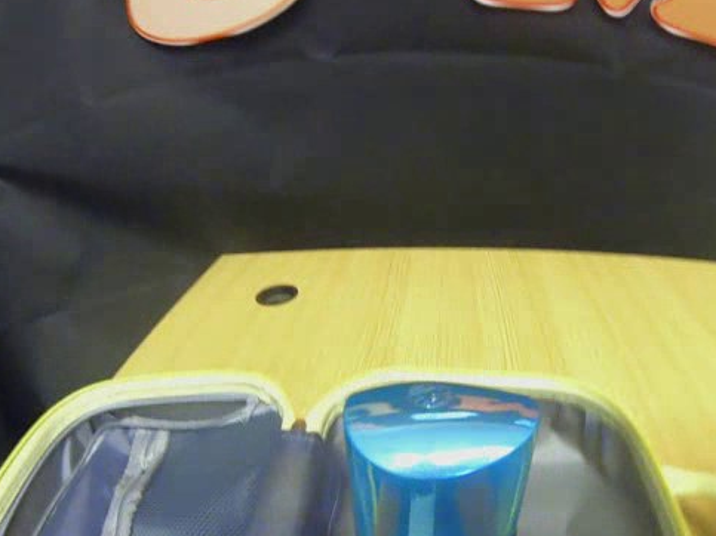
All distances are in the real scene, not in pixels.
Input: Length of the straight line joining the spot at pixel <611, 363> and the spot at pixel <645, 478>? Reply in plain English.
Output: Somewhere around 24.4 centimeters.
Input: In the actual world, the spot at pixel <105, 477> is how far from the spot at pixel <592, 393>? Reply in plain English.
Output: I get 37.4 centimeters.
Input: The spot at pixel <592, 393> — depth? Reply in plain English.
Output: Somewhere near 29.9 centimeters.
